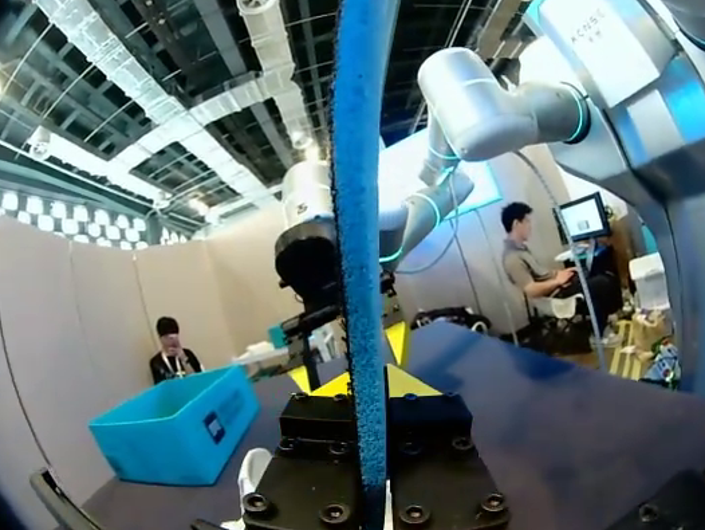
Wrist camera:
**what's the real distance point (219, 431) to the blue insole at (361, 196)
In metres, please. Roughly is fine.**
0.59

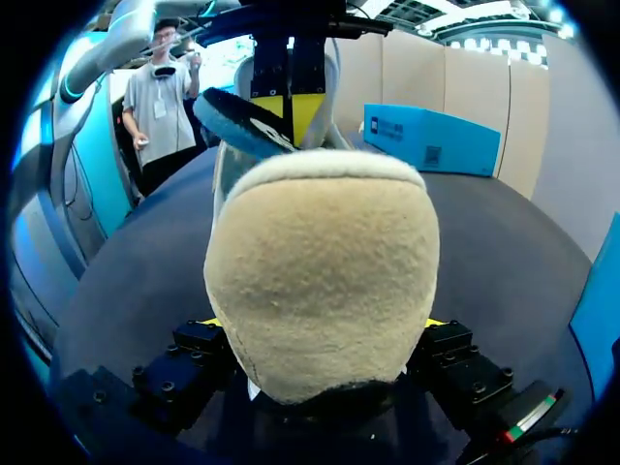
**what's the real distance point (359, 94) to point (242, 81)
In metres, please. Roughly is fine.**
2.08

